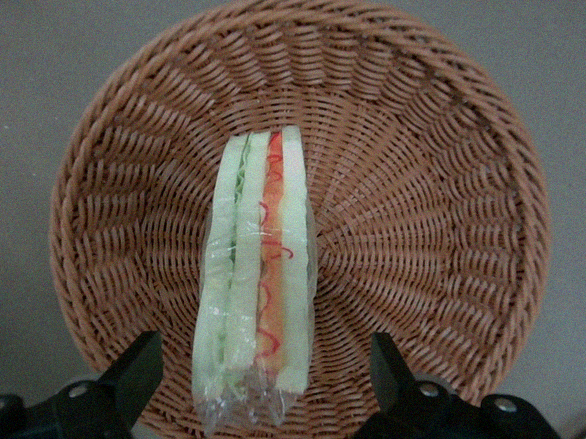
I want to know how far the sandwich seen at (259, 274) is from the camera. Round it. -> It's about 16 centimetres away.
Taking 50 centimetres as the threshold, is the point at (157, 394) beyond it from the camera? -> No.
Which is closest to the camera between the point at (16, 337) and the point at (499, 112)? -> It's the point at (499, 112).
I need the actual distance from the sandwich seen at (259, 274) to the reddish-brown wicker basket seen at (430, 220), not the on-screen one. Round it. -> About 14 centimetres apart.
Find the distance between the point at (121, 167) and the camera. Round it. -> I'd say 22 centimetres.
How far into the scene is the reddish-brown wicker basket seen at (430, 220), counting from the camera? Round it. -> I'd estimate 24 centimetres.
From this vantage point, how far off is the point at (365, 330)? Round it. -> Close to 26 centimetres.
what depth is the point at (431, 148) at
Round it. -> Around 24 centimetres.
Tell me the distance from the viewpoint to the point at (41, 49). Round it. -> The depth is 24 centimetres.
